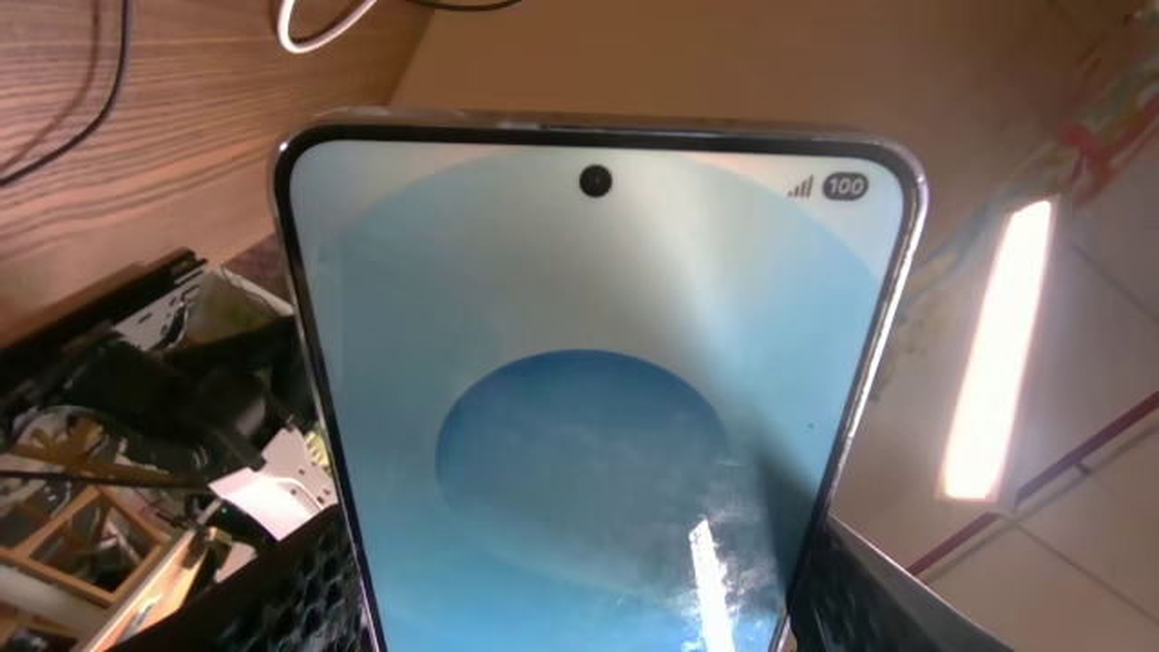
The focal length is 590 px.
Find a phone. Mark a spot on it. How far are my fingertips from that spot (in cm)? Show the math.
Where the fingertips would meet: pixel (574, 535), depth ≈ 9.5 cm
Phone: pixel (598, 296), depth ≈ 7.0 cm
Forward = object depth - fingertip depth = 7.0 - 9.5 = -2.5 cm
Right of the fingertips ≈ 0.3 cm
Down from the fingertips ≈ -3.7 cm
Distance = √(forward² + right² + down²) = √((-2.5)² + 0.3² + (-3.7)²) = 4.5 cm
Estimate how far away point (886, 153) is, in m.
0.062
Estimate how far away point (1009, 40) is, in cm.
71.7
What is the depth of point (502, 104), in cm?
82.8
